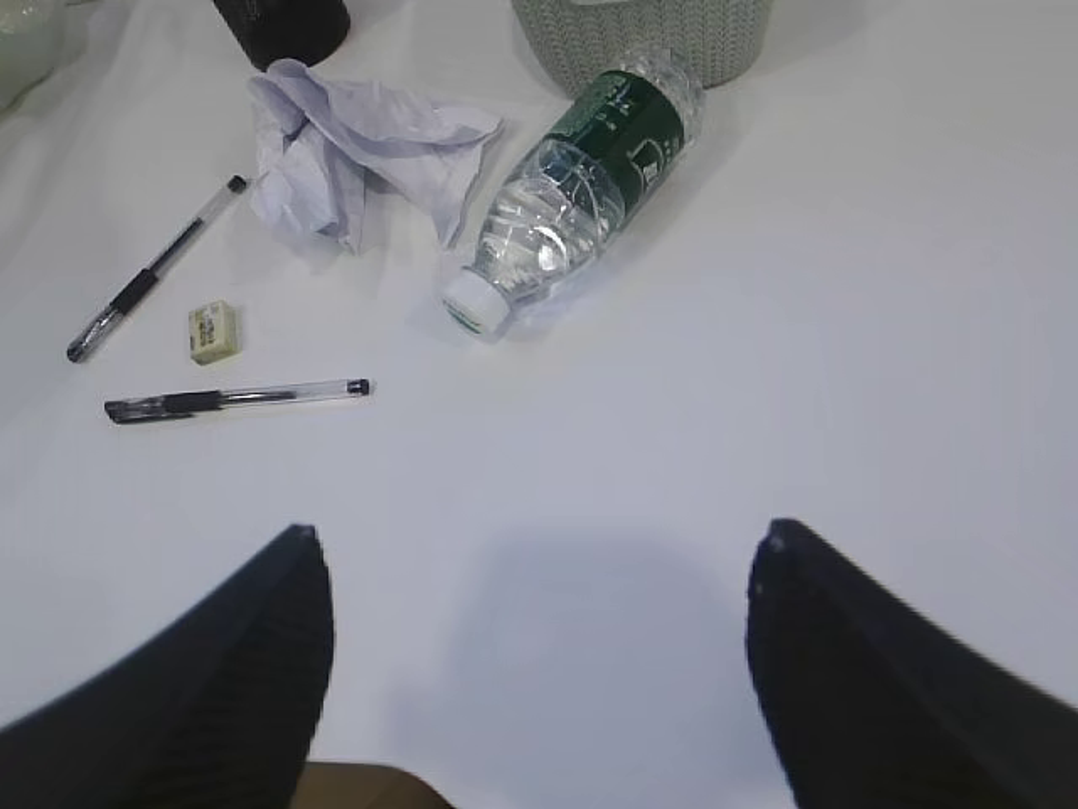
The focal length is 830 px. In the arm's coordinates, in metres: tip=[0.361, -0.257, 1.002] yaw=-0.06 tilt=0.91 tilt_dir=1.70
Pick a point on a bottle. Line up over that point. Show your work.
Bottle: at (571, 194)
Where the gripper would land: (665, 695)
Offset right in the image ≈ -0.023 m
Offset up in the image ≈ 0.224 m
Image right, in the arm's axes = (cos(yaw), sin(yaw)) = (cos(-0.06), sin(-0.06)) = (0.998, -0.060)
Image up, in the arm's axes = (-sin(yaw), cos(yaw)) = (0.060, 0.998)
Move = offset right · image right + offset up · image up = -0.023 · (0.998, -0.060) + 0.224 · (0.060, 0.998) = (-0.010, 0.225) m
Goal = tip + move = (0.361, -0.257) + (-0.010, 0.225) = (0.351, -0.032) m
Distance to move = √((-0.010)² + 0.225²) = 0.225 m
Lined up already (within 0.02 m)? 0.225 ≥ 0.02, so no
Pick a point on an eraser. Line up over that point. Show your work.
Eraser: at (209, 331)
Where the gripper would land: (665, 695)
Offset right in the image ≈ -0.235 m
Offset up in the image ≈ 0.198 m
Image right, in the arm's axes = (cos(yaw), sin(yaw)) = (cos(-0.06), sin(-0.06)) = (0.998, -0.060)
Image up, in the arm's axes = (-sin(yaw), cos(yaw)) = (0.060, 0.998)
Move = offset right · image right + offset up · image up = -0.235 · (0.998, -0.060) + 0.198 · (0.060, 0.998) = (-0.223, 0.212) m
Goal = tip + move = (0.361, -0.257) + (-0.223, 0.212) = (0.138, -0.045) m
Distance to move = √((-0.223)² + 0.212²) = 0.308 m
Lined up already (within 0.02 m)? 0.308 ≥ 0.02, so no
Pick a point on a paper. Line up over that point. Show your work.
Paper: at (362, 152)
Where the gripper would land: (665, 695)
Offset right in the image ≈ -0.142 m
Offset up in the image ≈ 0.287 m
Image right, in the arm's axes = (cos(yaw), sin(yaw)) = (cos(-0.06), sin(-0.06)) = (0.998, -0.060)
Image up, in the arm's axes = (-sin(yaw), cos(yaw)) = (0.060, 0.998)
Move = offset right · image right + offset up · image up = -0.142 · (0.998, -0.060) + 0.287 · (0.060, 0.998) = (-0.124, 0.295) m
Goal = tip + move = (0.361, -0.257) + (-0.124, 0.295) = (0.237, 0.038) m
Distance to move = √((-0.124)² + 0.295²) = 0.320 m
Lined up already (within 0.02 m)? 0.320 ≥ 0.02, so no
